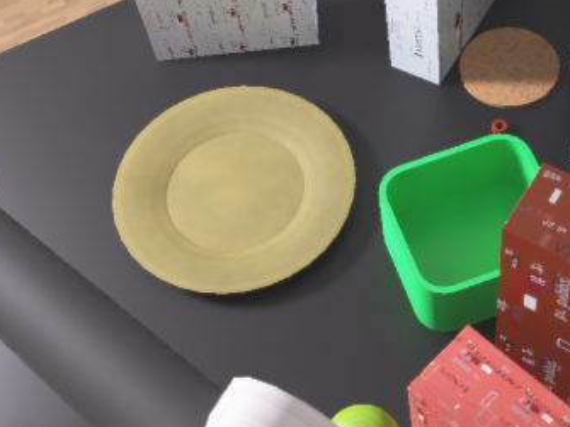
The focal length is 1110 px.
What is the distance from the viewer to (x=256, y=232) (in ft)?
3.35

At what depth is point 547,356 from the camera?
797 mm

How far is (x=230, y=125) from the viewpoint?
1.08 meters

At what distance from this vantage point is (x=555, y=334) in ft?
2.49

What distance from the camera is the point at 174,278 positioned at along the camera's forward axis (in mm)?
995

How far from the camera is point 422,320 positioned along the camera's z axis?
37.38 inches

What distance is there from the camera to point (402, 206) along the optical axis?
1.00 metres
